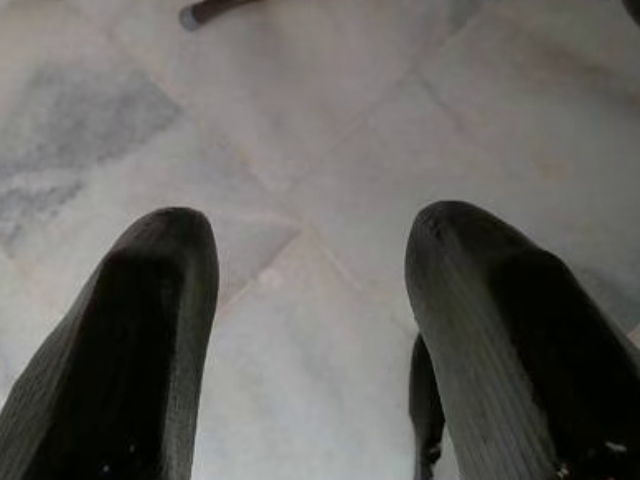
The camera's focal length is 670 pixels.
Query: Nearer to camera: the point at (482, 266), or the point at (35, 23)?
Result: The point at (482, 266).
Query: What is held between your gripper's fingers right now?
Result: Nothing.
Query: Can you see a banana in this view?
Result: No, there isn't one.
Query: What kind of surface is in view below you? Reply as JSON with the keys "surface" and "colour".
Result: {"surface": "tiled floor", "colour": "pale grey"}
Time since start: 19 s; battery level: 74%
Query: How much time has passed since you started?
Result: 19 seconds have passed since I started.
